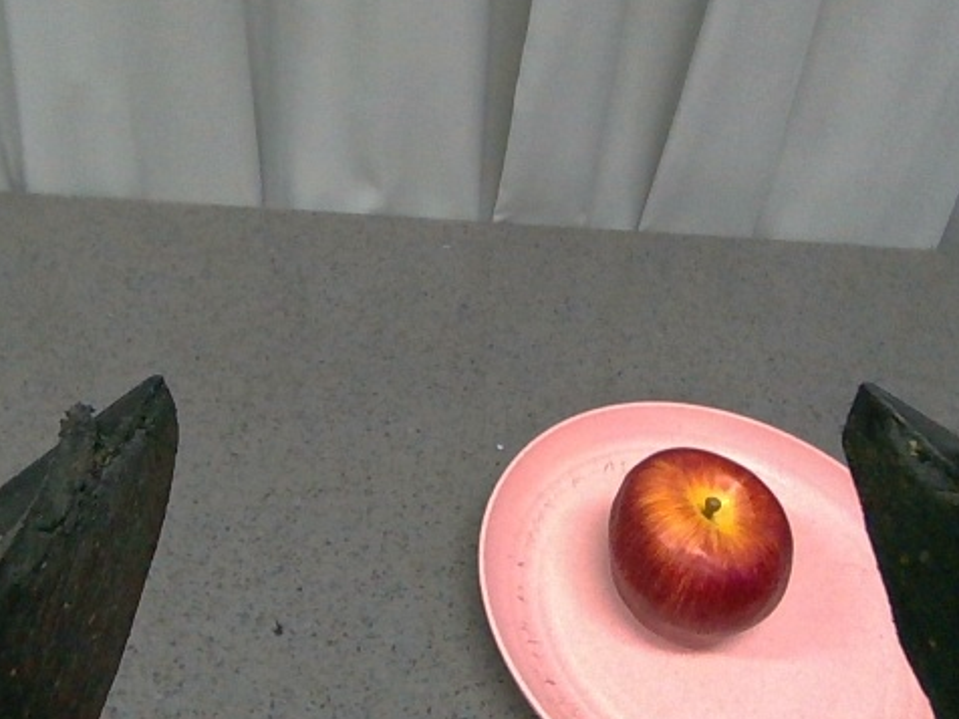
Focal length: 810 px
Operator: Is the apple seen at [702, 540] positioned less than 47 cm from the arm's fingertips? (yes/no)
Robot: yes
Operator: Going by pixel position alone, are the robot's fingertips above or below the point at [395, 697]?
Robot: above
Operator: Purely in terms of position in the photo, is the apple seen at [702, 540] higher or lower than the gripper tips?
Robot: lower
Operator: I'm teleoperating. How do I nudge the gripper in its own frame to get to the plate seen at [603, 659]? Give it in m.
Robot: right: 0.068 m, then down: 0.270 m, then forward: 0.143 m
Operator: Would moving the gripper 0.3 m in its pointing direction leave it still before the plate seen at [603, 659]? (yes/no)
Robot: no
